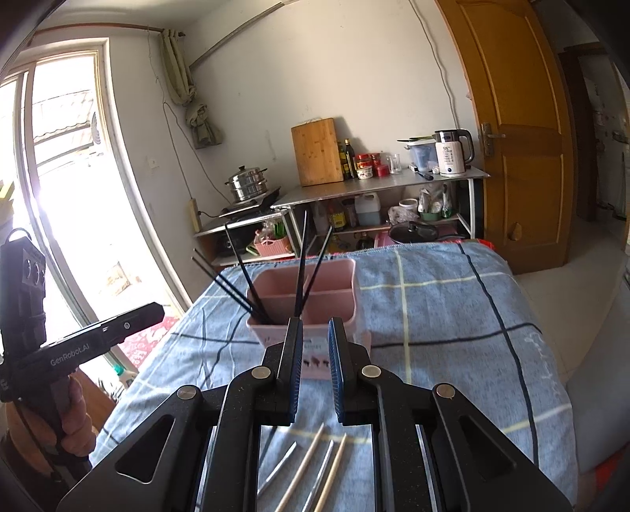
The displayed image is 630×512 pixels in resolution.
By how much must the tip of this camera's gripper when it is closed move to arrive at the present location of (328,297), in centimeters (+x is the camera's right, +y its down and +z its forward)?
(1.8, 0.5, 17.6)

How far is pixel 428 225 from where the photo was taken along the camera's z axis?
49.71 inches

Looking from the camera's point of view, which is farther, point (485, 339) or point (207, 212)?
point (207, 212)

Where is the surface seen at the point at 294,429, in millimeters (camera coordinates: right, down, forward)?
(-24, 212, 259)

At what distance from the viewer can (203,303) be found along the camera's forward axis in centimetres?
61.0

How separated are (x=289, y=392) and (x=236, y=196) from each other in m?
1.587

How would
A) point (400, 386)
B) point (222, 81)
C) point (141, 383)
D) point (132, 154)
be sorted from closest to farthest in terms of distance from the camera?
point (400, 386) → point (141, 383) → point (132, 154) → point (222, 81)

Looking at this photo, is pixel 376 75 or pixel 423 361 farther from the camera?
pixel 376 75

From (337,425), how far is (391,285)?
0.296m

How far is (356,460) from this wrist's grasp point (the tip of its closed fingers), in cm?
20.3

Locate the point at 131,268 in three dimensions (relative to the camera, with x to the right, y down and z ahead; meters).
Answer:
(-2.866, 0.070, 3.036)

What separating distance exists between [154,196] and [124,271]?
9.863 ft

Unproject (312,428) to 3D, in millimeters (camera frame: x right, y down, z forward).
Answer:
(-1, 207, 255)

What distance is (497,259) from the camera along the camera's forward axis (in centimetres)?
42.8

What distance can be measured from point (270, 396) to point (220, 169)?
6.638 feet

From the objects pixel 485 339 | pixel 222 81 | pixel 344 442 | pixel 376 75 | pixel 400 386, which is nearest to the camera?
pixel 400 386

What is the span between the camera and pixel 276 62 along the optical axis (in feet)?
4.100

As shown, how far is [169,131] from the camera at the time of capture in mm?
1277

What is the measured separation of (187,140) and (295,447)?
74.34 inches

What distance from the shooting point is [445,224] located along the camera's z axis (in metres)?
1.383

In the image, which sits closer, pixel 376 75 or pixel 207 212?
pixel 376 75

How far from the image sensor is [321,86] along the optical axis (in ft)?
4.271

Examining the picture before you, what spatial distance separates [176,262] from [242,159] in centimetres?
91.3

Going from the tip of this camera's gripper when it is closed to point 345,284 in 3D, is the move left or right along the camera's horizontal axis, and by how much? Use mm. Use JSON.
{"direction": "right", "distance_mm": 43}

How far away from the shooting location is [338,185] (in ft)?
4.657

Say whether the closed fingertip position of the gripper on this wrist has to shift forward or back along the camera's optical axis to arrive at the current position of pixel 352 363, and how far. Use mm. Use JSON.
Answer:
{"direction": "back", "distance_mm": 42}

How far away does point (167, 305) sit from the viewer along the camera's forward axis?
197.8cm
